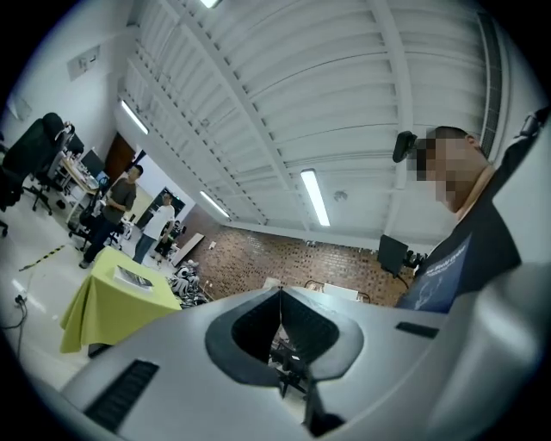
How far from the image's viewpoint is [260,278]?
2.964m

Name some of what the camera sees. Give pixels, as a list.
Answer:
- book (134, 277)

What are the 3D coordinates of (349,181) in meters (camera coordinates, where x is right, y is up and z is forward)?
(1.118, 0.627, 1.829)

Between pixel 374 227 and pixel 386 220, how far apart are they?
13.14 inches

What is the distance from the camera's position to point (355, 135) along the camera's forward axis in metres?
1.258

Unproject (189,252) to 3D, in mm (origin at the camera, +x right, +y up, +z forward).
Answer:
(-3812, -1352, 4962)

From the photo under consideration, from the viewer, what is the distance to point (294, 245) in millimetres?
3127

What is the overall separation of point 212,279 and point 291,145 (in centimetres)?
410.7

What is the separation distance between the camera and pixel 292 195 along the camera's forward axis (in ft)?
8.117

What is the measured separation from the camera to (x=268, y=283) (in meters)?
2.554

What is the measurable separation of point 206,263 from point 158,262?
5.325ft

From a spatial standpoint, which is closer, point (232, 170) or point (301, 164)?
point (301, 164)

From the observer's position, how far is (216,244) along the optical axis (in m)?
4.574

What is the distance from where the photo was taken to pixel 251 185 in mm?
2956

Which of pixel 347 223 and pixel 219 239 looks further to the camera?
pixel 219 239

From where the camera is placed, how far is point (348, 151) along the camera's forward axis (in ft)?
4.793

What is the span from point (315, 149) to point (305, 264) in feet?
7.243

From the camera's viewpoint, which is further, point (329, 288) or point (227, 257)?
point (227, 257)
